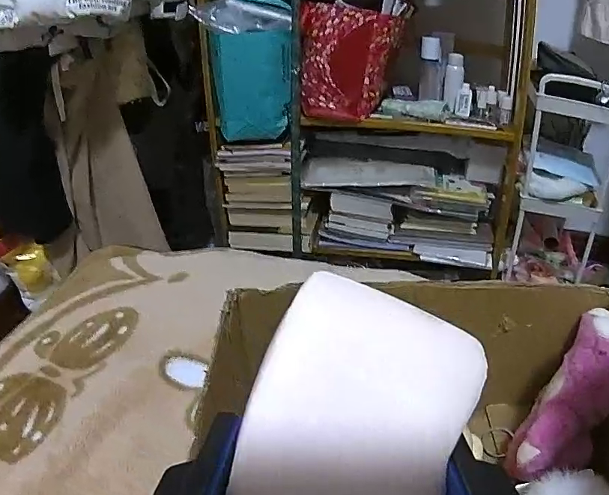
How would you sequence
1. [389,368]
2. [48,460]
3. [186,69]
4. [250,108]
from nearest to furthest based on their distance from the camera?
[389,368], [48,460], [250,108], [186,69]

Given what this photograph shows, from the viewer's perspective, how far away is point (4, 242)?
36.63 inches

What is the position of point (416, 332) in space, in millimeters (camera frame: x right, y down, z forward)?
(26, 19, 103)

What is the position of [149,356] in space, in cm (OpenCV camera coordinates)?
(-13.3, 9.0, 37.1)

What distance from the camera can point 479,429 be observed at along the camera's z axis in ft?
0.94

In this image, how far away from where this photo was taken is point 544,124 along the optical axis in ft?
3.43

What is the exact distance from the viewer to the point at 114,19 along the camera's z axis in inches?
29.36

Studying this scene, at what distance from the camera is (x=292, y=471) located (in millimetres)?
87

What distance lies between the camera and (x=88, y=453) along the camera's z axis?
274mm

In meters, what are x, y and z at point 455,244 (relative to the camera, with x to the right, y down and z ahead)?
(0.362, -0.012, 1.079)

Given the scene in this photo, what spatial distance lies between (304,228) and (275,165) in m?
0.18

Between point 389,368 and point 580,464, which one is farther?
point 580,464

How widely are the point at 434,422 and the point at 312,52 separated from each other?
0.93 meters

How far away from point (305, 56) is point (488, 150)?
1.494ft

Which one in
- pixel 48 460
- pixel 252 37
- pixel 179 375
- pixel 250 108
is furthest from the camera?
pixel 250 108

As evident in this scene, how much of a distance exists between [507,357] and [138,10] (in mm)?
922

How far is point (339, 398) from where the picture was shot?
93 mm

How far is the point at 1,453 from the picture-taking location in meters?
0.29

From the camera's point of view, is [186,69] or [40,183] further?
[186,69]

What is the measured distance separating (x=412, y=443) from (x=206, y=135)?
3.538 feet

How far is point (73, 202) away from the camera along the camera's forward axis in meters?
1.00

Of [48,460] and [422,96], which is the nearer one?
[48,460]
